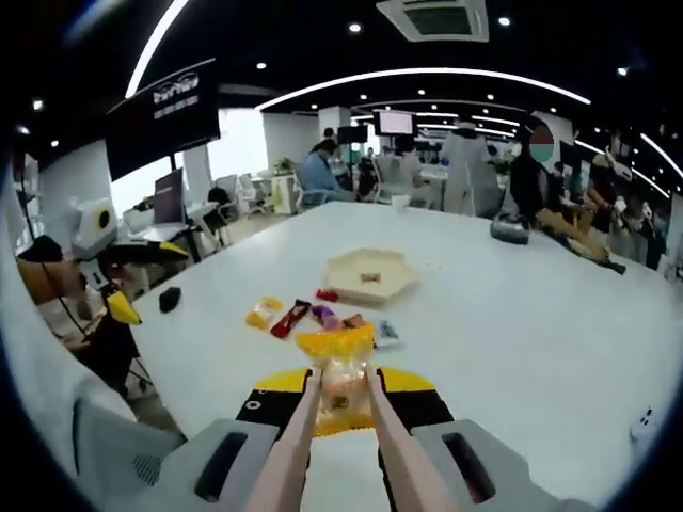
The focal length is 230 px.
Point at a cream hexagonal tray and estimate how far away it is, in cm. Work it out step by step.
Pixel: (347, 267)
Endpoints: (327, 275), (416, 275)
Size in the image = 416 - 327 = 89 px
Real size ≈ 20.2 cm
Depth = focal length * real size / size in the image = 230 * 20.2 / 89 = 52.2 cm
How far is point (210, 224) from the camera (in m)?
2.042
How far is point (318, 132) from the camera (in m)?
6.000
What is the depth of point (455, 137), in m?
1.794
